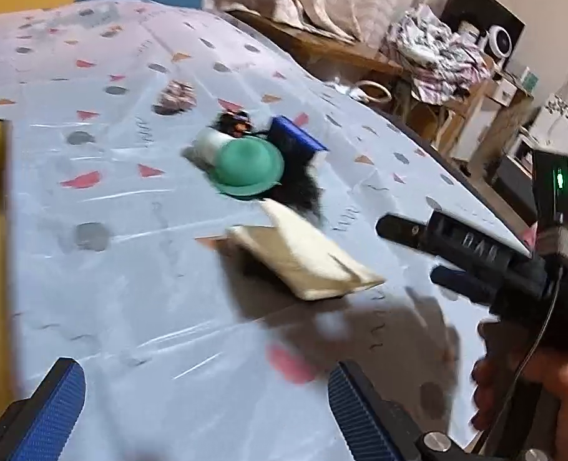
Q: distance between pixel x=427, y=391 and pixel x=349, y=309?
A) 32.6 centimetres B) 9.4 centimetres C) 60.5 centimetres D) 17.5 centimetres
B
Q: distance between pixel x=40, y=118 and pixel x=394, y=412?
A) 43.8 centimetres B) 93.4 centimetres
A
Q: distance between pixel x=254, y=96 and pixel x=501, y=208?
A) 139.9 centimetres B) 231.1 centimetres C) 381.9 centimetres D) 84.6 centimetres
B
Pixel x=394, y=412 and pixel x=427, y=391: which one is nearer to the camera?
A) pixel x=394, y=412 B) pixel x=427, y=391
A
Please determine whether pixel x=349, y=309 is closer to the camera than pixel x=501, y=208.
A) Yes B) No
A
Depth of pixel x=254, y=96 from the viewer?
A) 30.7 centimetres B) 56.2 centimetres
B
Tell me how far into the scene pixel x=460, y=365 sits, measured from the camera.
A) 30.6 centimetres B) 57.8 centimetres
A
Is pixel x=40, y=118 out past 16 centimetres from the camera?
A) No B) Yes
B
